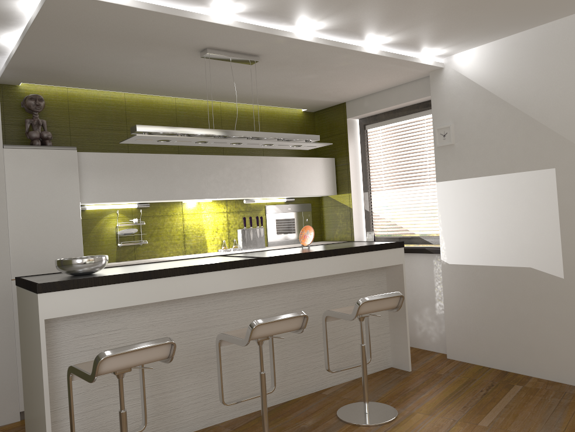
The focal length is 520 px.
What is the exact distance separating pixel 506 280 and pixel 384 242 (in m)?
1.04

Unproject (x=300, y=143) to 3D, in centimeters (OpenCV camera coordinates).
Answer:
(10, -58, 413)

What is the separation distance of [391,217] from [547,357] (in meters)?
2.15

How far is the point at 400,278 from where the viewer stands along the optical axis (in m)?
4.54

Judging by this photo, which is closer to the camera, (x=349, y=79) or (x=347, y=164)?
(x=349, y=79)

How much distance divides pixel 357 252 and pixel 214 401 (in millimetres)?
1578

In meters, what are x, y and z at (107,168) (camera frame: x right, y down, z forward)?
(-1.56, -0.41, 4.48)

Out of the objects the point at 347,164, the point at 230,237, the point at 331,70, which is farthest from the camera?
the point at 347,164

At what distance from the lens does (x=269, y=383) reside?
3.87 meters

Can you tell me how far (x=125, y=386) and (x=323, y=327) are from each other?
1370mm

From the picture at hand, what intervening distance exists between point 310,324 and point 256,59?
2119 mm

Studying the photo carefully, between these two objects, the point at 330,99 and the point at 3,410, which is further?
the point at 330,99

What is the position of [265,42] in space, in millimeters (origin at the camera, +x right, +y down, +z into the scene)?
(-155, -1245, 3722)

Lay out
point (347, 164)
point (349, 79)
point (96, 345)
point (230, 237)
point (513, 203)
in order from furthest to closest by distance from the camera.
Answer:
point (347, 164), point (230, 237), point (349, 79), point (513, 203), point (96, 345)

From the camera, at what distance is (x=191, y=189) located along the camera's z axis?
4.95 meters

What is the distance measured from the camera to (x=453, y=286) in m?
4.74

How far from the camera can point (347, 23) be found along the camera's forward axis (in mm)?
3697

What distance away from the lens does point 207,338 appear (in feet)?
11.7

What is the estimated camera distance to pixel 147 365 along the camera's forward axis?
10.9ft

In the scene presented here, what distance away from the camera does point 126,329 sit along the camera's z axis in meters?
3.24

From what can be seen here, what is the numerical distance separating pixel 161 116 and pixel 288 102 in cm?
140

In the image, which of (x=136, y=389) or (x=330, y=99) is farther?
(x=330, y=99)

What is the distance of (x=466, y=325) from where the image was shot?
15.2ft
